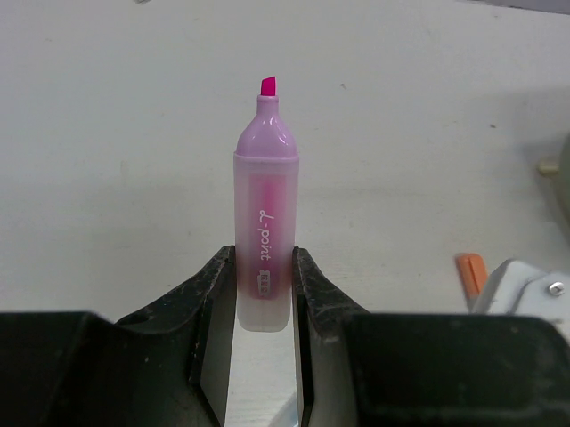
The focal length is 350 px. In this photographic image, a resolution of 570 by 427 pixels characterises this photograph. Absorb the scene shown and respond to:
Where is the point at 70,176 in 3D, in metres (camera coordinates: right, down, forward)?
(-0.201, -0.039, 0.335)

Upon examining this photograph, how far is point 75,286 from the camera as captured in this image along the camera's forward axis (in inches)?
12.02

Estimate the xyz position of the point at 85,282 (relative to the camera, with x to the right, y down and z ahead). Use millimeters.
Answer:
(-172, 58, 308)

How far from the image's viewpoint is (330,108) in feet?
1.362

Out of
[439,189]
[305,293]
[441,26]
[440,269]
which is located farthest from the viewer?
[441,26]

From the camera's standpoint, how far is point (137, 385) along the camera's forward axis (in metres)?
0.051

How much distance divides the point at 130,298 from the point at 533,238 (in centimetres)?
44.6

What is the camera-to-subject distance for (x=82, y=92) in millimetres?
365

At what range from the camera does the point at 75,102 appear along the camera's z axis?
360 mm

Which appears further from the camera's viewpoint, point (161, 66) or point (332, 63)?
point (332, 63)

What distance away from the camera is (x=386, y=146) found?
1.352 feet

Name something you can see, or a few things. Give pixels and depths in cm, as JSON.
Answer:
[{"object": "uncapped pink highlighter", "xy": [267, 205], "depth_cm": 12.7}]

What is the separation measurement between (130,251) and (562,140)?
55.6 cm

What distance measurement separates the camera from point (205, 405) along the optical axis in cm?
8.2

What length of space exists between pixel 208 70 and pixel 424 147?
271 millimetres

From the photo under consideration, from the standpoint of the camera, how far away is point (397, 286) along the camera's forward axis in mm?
359

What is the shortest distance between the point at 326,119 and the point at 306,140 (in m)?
0.039

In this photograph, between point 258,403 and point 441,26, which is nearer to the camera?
point 258,403
